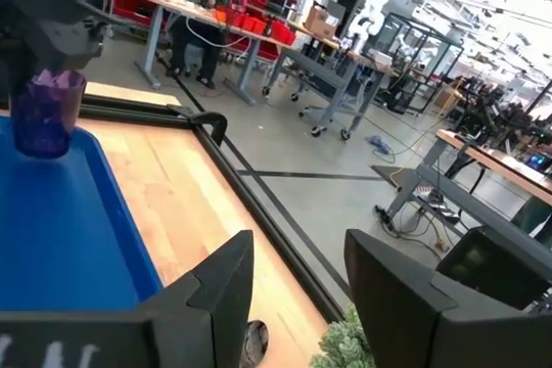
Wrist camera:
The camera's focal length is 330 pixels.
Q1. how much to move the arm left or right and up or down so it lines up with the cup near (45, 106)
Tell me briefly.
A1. 28.8 centimetres to the left and 0.4 centimetres up, roughly.

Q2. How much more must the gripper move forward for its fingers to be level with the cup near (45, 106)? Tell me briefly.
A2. Around 32.5 centimetres to go.

